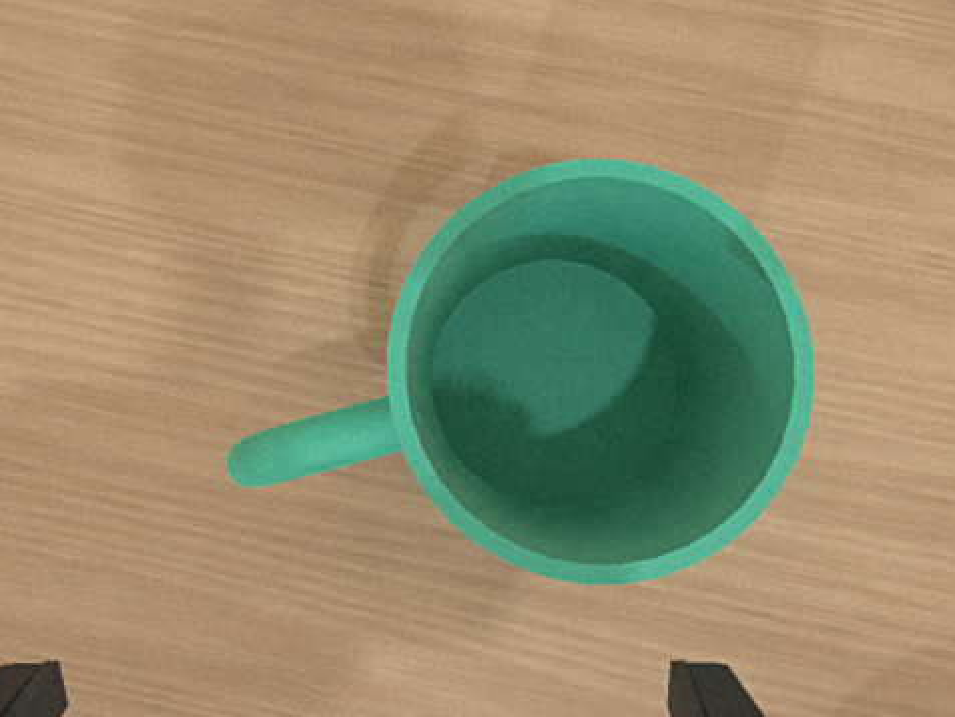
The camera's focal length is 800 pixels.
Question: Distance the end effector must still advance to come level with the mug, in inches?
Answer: 4.6 inches.

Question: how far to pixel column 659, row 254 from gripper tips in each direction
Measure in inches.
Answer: 1.9 inches right, 1.0 inches up and 3.6 inches forward.

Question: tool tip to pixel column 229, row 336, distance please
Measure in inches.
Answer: 5.3 inches.

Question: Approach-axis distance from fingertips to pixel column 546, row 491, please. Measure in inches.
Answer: 4.2 inches.

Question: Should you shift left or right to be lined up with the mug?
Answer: Right.

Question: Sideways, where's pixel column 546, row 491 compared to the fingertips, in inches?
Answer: 1.1 inches right.

